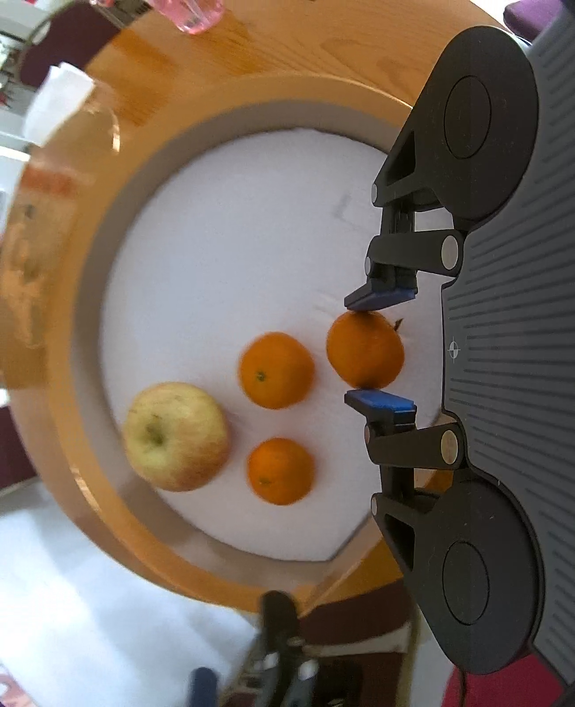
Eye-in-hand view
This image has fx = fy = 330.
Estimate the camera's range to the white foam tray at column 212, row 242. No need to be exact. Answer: 23cm
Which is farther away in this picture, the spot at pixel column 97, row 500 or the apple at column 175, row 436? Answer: the spot at pixel column 97, row 500
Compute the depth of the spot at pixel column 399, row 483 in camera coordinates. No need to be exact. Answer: 8cm
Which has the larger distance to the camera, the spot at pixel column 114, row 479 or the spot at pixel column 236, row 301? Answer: the spot at pixel column 114, row 479
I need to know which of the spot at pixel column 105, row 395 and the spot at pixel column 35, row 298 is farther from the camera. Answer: the spot at pixel column 35, row 298
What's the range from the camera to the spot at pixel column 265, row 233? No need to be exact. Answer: 22cm
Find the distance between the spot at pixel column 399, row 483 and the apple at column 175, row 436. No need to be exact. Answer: 14cm
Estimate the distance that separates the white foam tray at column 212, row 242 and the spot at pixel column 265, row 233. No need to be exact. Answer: 4cm
